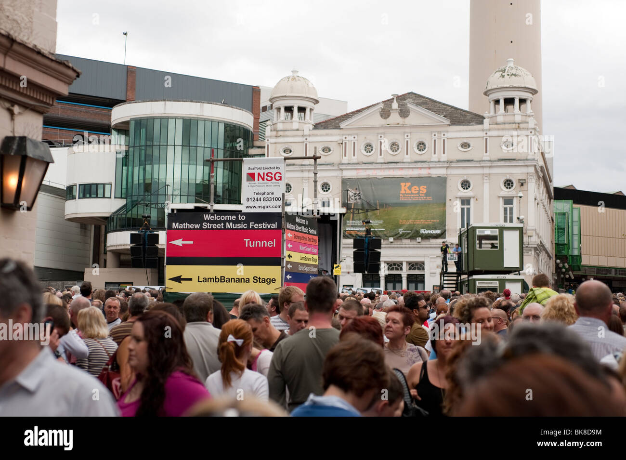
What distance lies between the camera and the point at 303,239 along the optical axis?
18.2 meters

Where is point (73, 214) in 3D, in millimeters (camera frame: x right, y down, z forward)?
(-21939, -1414, 67000)

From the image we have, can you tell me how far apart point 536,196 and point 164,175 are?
33618 mm

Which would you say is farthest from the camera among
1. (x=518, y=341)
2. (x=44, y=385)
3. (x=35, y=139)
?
(x=35, y=139)

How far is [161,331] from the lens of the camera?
13.2 feet

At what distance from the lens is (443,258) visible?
39.5m

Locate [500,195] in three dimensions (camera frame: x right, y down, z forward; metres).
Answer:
(16.67, -3.09, 65.06)

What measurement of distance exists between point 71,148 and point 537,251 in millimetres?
44105

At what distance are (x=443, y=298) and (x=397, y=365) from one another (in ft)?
28.0

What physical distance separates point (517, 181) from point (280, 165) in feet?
160

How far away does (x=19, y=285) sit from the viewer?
265cm

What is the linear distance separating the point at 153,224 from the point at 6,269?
61.8 metres

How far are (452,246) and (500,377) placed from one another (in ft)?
203

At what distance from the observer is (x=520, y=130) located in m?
66.0

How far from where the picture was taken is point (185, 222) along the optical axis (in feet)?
58.2

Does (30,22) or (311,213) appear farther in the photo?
(311,213)

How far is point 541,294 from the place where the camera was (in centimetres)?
963

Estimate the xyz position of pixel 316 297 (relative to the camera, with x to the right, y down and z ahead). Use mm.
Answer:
(29, 542, 5832)

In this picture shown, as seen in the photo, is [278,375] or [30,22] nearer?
[278,375]

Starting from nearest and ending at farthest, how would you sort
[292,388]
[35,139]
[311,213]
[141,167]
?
1. [292,388]
2. [35,139]
3. [311,213]
4. [141,167]

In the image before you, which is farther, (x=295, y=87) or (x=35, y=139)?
(x=295, y=87)

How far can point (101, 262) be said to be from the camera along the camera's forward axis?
72.1 meters

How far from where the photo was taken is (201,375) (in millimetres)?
6250
